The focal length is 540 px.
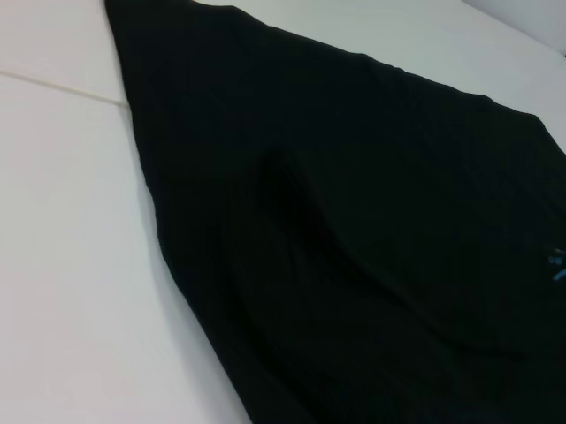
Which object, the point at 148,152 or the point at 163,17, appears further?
the point at 163,17

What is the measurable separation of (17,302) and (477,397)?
0.21 meters

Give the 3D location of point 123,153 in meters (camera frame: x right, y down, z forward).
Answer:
(-0.076, -0.031, 0.270)

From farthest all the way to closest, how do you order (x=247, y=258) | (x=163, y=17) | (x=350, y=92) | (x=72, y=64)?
(x=350, y=92), (x=163, y=17), (x=72, y=64), (x=247, y=258)

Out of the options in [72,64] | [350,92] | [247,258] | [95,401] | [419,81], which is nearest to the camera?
[95,401]

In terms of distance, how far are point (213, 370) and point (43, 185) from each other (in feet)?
0.35

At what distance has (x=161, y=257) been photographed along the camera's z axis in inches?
9.29

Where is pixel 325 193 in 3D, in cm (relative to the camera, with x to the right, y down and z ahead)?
(2.9, -1.3, 32.3)

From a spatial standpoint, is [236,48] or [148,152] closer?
[148,152]

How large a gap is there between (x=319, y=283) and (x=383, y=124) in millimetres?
215

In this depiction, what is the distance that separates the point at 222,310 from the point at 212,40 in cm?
22.4

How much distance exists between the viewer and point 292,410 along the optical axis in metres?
0.21

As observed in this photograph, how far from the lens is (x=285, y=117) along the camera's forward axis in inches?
14.41

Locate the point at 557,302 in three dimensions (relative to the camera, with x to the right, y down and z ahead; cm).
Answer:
(19.3, 6.0, 37.4)

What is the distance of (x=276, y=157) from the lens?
311 millimetres

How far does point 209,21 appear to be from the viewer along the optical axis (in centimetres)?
39.5

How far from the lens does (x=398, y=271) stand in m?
0.31

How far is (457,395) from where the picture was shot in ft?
0.85

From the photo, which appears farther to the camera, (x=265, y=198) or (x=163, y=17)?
(x=163, y=17)

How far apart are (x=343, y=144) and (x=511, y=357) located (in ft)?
0.57

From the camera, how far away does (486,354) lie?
11.58 inches

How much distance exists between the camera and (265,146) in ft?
1.07

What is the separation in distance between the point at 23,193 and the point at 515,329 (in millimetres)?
277
